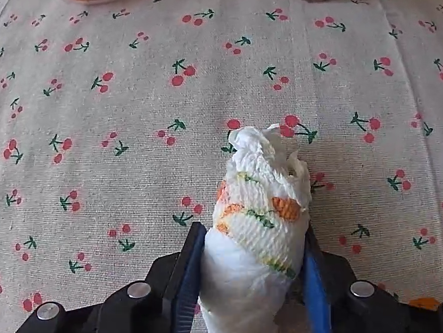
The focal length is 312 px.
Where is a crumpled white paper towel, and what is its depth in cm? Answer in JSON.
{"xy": [262, 205], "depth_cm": 9.8}
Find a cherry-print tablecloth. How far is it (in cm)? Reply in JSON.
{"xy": [81, 104], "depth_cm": 15.0}
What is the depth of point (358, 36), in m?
0.170
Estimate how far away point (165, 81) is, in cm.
15.6
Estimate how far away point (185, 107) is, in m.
0.150
